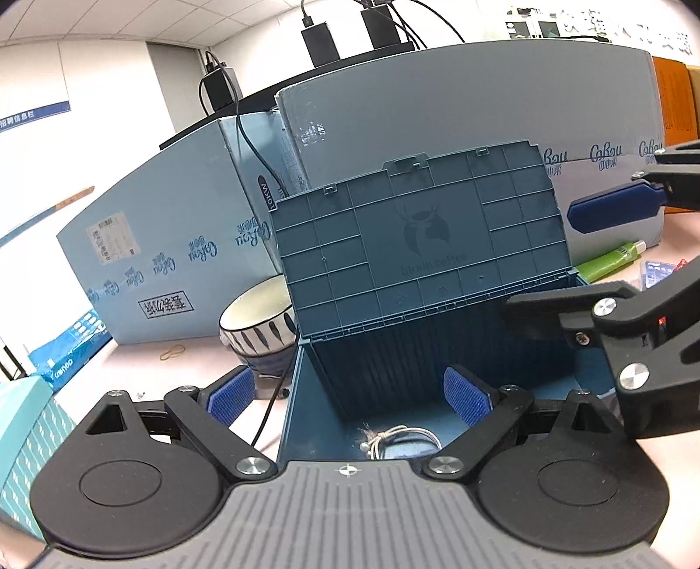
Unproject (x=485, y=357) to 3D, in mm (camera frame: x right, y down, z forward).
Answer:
(105, 49, 233)

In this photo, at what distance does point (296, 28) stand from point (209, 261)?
160.77 inches

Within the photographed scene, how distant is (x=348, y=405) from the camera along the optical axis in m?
0.261

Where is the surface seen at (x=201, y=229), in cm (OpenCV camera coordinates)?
(-18.5, -8.1, 37.6)

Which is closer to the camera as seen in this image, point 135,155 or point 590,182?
point 590,182

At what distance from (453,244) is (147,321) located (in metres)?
0.529

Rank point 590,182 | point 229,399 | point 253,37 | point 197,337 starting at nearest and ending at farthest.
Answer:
point 229,399, point 590,182, point 197,337, point 253,37

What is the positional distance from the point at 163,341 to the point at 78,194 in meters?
1.984

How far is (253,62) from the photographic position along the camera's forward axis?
10.579 feet

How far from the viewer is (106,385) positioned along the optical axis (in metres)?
0.444

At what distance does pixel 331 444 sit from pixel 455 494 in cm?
19.1

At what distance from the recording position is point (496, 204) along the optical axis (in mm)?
204

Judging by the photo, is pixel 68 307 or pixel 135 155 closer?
pixel 68 307

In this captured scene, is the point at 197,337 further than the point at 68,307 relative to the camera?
No

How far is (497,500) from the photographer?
0.043 m

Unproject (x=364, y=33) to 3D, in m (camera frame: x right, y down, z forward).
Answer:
(0.177, -2.997, 2.896)

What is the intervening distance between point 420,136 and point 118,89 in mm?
3003

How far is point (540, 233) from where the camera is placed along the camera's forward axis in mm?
200

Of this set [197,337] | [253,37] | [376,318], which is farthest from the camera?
[253,37]

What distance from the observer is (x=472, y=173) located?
0.204 m

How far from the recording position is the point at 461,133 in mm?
284

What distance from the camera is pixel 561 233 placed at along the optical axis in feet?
0.647

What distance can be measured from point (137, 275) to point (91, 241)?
12.0 centimetres
